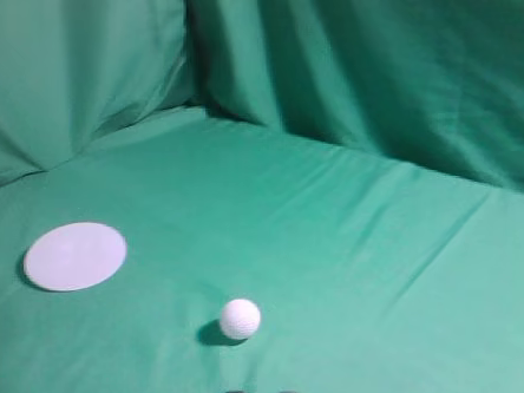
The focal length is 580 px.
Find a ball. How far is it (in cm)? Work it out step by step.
Position in the image: (240, 315)
Edges: (220, 319), (260, 319)
Span in pixels = 260 - 220 = 40 px
Physical span: about 4.0 cm
Depth = focal length * physical span / span in pixels = 580 * 4.0 / 40 = 58.0 cm
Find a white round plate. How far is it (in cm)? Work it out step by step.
Position in the image: (72, 259)
Edges: (23, 267), (125, 246)
Span in pixels = sqrt((125 - 23)^2 + (267 - 246)^2) = 104 px
Physical span: about 12.3 cm
Depth = focal length * physical span / span in pixels = 580 * 12.3 / 104 = 68.6 cm
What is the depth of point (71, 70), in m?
0.89
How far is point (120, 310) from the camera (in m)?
0.64
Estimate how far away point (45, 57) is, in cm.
83.8
